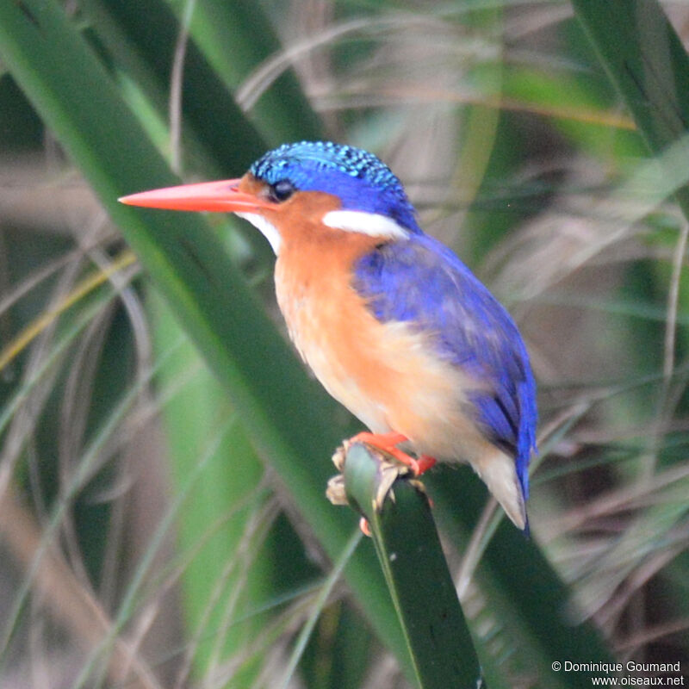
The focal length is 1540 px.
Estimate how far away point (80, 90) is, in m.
0.296
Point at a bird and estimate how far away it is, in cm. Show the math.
Location: (385, 310)
Endpoints: (254, 162), (526, 530)
Span in pixels = sqrt((526 - 254)**2 + (530 - 162)**2) = 458 px
Actual span ~ 9.7 cm
Distance = focal length * actual span / span in pixels = 1540 * 9.7 / 458 = 32.6 cm
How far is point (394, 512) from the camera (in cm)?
25.3
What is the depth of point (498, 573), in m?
0.312
